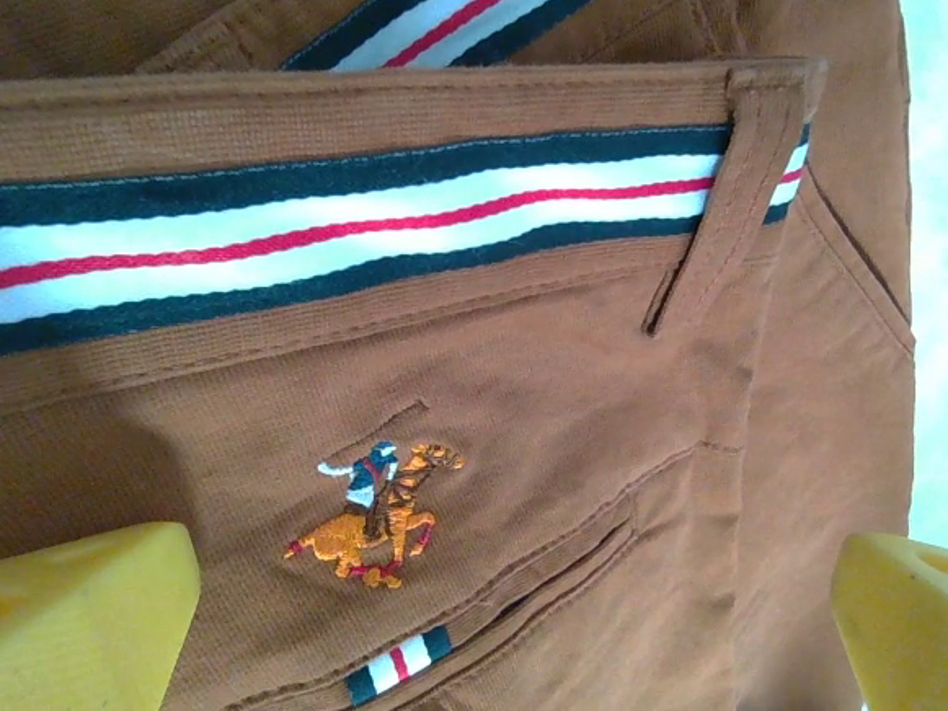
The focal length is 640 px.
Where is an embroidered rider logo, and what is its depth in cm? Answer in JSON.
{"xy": [379, 516], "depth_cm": 12.1}
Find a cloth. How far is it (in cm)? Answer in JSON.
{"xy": [545, 271], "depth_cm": 12.2}
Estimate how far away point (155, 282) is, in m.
0.084
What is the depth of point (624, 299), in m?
0.138
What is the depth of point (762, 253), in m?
0.157
